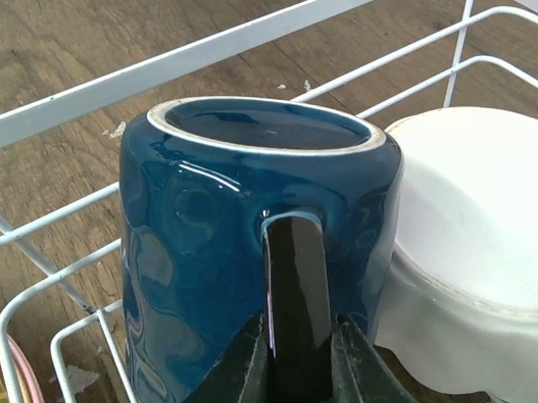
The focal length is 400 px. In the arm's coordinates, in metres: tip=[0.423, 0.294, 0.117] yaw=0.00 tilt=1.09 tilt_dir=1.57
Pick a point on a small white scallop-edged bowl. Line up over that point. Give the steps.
Small white scallop-edged bowl: pixel (501, 301)
Going straight down, the gripper lands at: (298, 338)
Error right in the image ≈ 0.068 m
Error up in the image ≈ 0.022 m
Image right, in the arm's axes = (cos(yaw), sin(yaw)) = (cos(0.00), sin(0.00)) = (1.000, 0.000)
Image up, in the arm's axes = (-sin(yaw), cos(yaw)) = (0.000, 1.000)
Move = error right × image right + error up × image up = 0.068 × (1.000, 0.000) + 0.022 × (0.000, 1.000) = (0.068, 0.022) m
Goal = tip + move = (0.423, 0.294) + (0.068, 0.022) = (0.491, 0.316) m
Distance to move = √(0.068² + 0.022²) = 0.071 m
Lined up already (within 0.02 m)? 0.071 ≥ 0.02, so no
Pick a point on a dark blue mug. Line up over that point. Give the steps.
Dark blue mug: pixel (215, 168)
Going straight down, the gripper lands at: (298, 338)
Error right in the image ≈ -0.021 m
Error up in the image ≈ 0.031 m
Image right, in the arm's axes = (cos(yaw), sin(yaw)) = (cos(0.00), sin(0.00)) = (1.000, 0.000)
Image up, in the arm's axes = (-sin(yaw), cos(yaw)) = (0.000, 1.000)
Move = error right × image right + error up × image up = -0.021 × (1.000, 0.000) + 0.031 × (0.000, 1.000) = (-0.021, 0.031) m
Goal = tip + move = (0.423, 0.294) + (-0.021, 0.031) = (0.402, 0.325) m
Distance to move = √((-0.021)² + 0.031²) = 0.037 m
Lined up already (within 0.02 m)? 0.037 ≥ 0.02, so no
